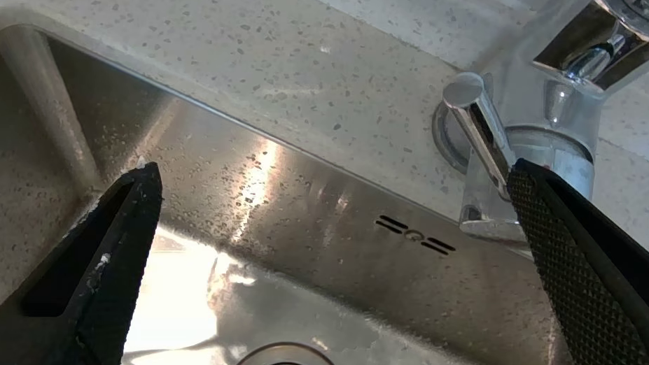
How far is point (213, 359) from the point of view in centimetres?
38.9

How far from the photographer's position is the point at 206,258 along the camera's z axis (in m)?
0.416

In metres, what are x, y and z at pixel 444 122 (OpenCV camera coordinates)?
(0.068, -0.034, 0.267)

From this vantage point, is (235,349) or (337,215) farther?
(235,349)

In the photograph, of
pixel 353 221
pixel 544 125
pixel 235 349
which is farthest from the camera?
pixel 235 349

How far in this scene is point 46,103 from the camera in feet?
0.913

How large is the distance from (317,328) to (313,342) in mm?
13

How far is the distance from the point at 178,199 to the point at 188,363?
0.475ft

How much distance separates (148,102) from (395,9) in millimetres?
154

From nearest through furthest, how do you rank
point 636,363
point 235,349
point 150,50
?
1. point 636,363
2. point 150,50
3. point 235,349

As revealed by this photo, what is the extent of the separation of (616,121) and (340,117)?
0.172 metres

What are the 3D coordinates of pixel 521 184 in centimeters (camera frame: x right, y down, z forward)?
(4.9, 0.1, 11.6)

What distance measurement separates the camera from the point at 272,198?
0.309m

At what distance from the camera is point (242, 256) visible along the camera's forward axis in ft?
1.375

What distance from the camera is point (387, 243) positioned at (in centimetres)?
30.7

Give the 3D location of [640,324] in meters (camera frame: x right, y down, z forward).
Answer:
(0.050, 0.022, 0.074)

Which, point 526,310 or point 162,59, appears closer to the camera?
point 162,59

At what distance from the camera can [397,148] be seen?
258mm

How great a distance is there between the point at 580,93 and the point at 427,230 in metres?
0.114

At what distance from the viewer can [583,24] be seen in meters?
0.177

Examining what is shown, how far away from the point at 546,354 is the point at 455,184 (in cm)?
21.1

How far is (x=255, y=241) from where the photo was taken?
0.383m

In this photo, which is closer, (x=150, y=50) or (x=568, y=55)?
(x=568, y=55)
